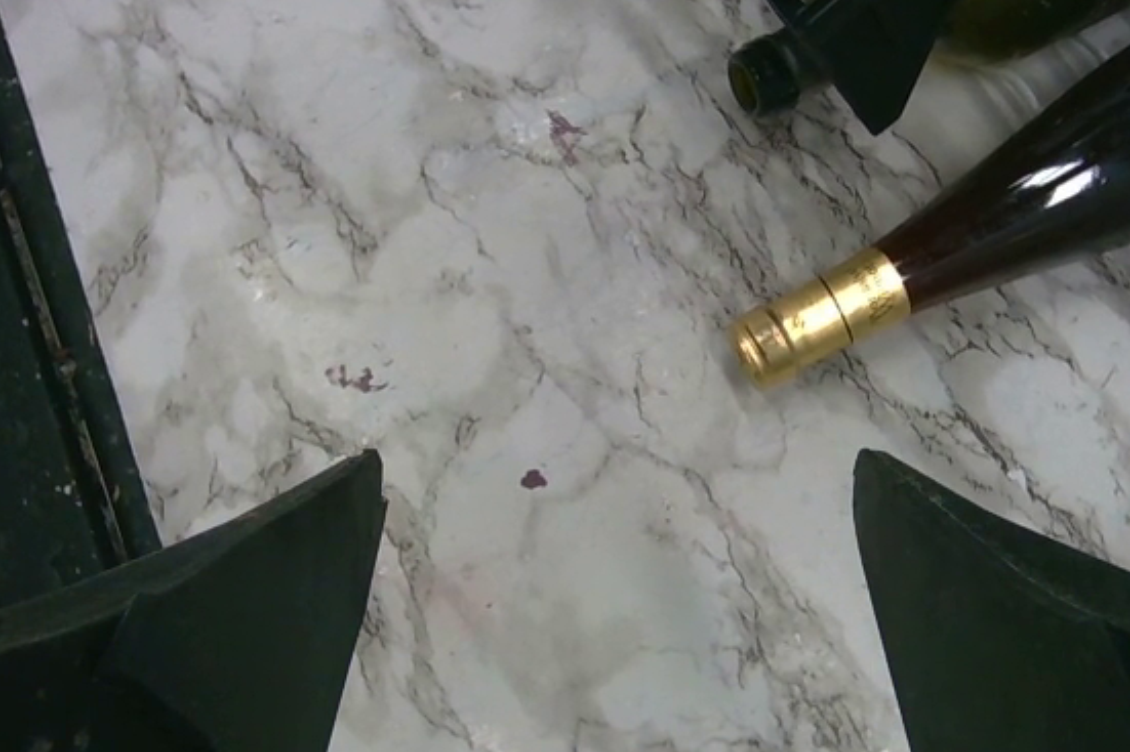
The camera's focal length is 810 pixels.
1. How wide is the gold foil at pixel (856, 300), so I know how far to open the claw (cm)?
About 2.7cm.
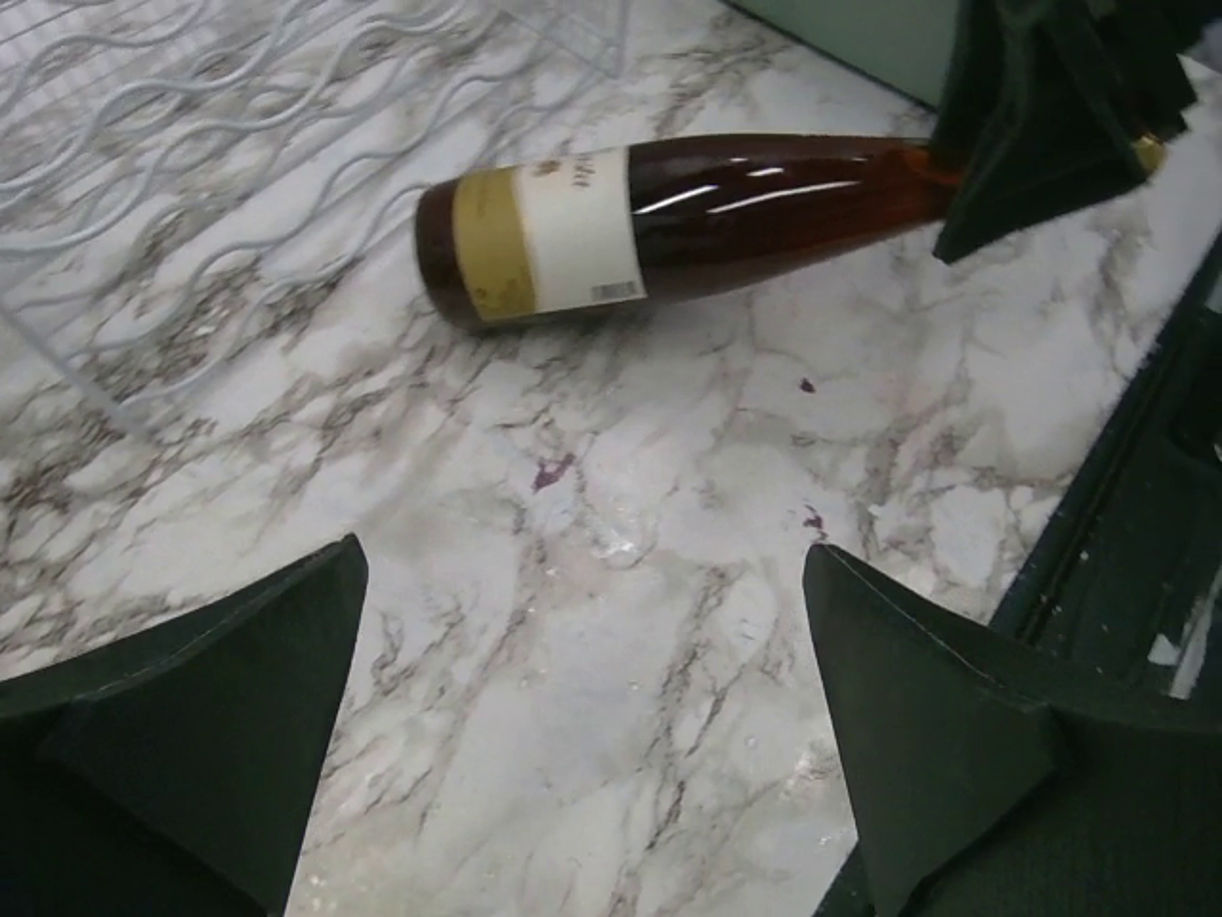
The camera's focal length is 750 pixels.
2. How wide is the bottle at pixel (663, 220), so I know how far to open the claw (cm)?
About 6.8cm.
